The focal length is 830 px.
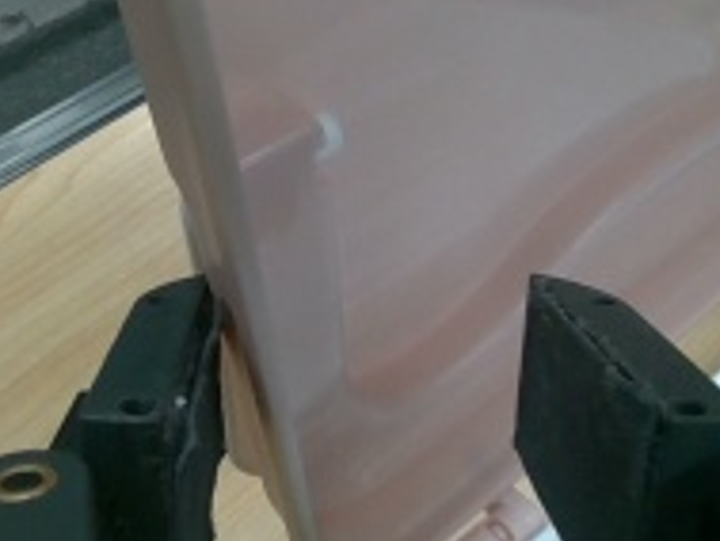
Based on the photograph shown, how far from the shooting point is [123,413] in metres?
0.071

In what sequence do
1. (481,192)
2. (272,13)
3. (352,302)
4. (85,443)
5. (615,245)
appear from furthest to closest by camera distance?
1. (615,245)
2. (481,192)
3. (352,302)
4. (272,13)
5. (85,443)

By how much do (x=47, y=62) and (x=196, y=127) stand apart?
1456 mm

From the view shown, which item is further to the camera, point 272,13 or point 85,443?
point 272,13

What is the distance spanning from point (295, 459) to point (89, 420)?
3.8 centimetres

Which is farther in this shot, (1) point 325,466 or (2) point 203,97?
(1) point 325,466

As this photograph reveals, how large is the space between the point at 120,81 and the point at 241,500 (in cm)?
120.8

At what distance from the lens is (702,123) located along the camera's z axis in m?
0.195

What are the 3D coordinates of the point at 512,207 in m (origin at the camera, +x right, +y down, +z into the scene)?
(0.029, -0.012, 0.166)

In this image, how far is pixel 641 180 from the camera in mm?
185

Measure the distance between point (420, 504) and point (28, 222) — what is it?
0.936 feet

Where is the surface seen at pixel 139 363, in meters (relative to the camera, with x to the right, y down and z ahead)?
(-0.022, 0.009, 0.080)

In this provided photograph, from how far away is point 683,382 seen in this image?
7.7cm

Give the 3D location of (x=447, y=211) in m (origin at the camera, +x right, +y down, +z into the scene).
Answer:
(0.015, -0.011, 0.153)

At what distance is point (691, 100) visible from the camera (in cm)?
19.4

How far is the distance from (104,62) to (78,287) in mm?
1161

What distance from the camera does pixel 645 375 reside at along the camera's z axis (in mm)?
79

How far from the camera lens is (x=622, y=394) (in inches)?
3.04

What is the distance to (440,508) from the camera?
14.6 centimetres

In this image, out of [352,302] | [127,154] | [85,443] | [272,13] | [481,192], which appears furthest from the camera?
[127,154]

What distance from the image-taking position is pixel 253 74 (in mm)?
112

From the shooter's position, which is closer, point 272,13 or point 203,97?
point 203,97

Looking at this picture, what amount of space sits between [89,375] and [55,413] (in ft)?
0.067
